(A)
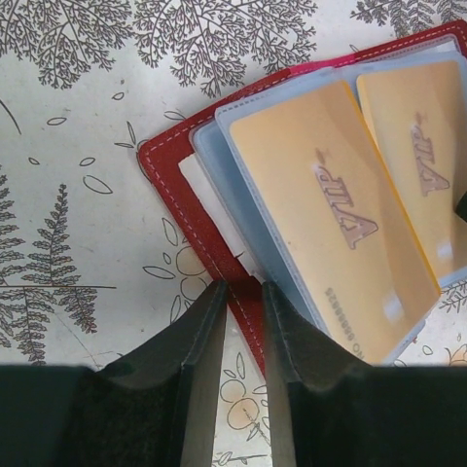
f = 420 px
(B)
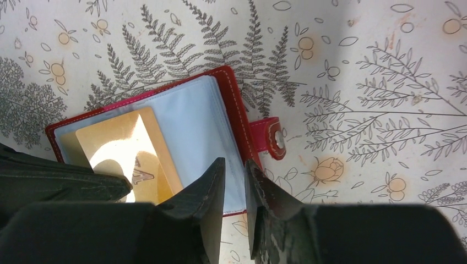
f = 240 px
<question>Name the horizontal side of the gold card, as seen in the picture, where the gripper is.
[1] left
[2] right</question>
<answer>[2] right</answer>
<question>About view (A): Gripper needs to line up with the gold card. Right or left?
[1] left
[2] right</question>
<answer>[2] right</answer>
